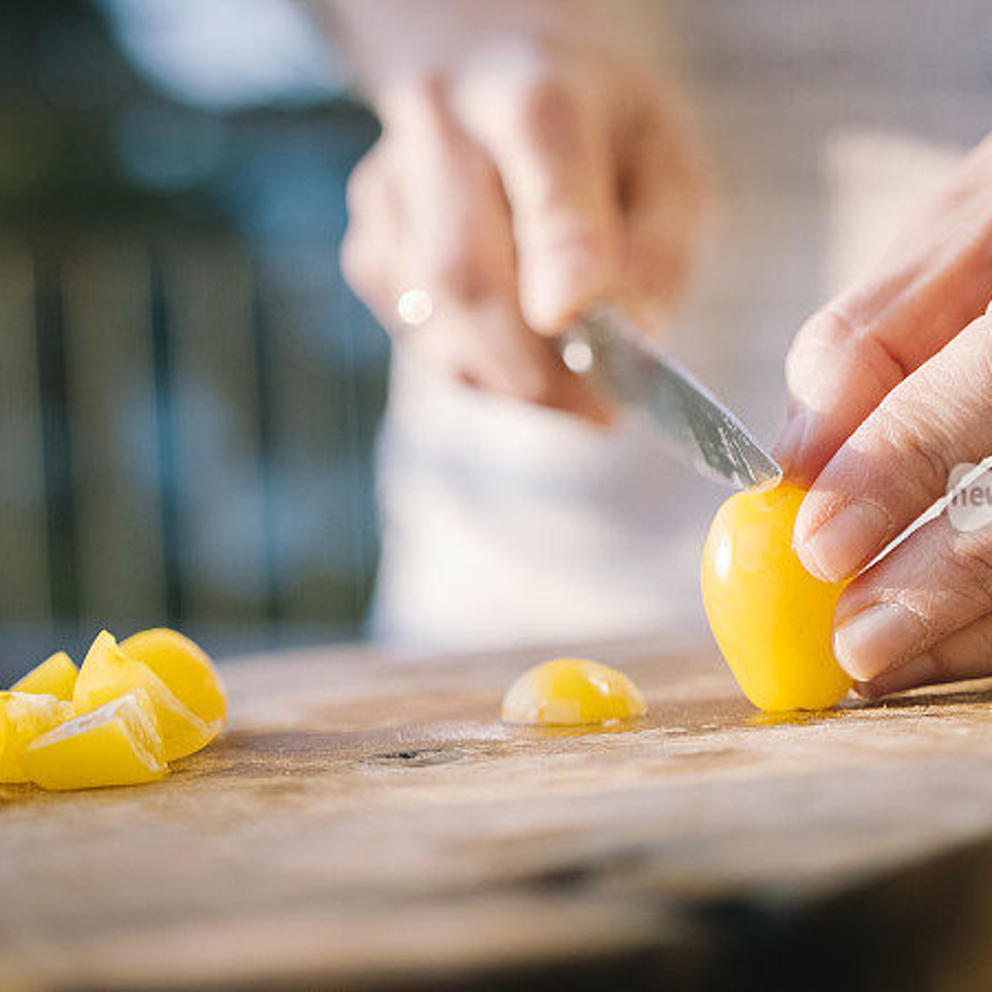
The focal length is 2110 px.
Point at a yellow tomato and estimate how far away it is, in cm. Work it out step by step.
Pixel: (770, 605)
Opposite edges: (739, 494), (801, 708)
Apparent span = sqrt((801 - 739)^2 + (708 - 494)^2) = 223 px
Real span ≈ 3.2 cm
Depth = focal length * real span / apparent span = 2110 * 3.2 / 223 = 30.3 cm
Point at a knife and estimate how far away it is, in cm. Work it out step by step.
Pixel: (664, 397)
Opposite edges: (574, 322), (772, 481)
Apparent span = sqrt((772 - 574)^2 + (481 - 322)^2) = 254 px
Real span ≈ 4.4 cm
Depth = focal length * real span / apparent span = 2110 * 4.4 / 254 = 36.6 cm
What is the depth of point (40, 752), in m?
0.278
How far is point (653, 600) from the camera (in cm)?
54.0
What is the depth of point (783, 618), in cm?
30.2
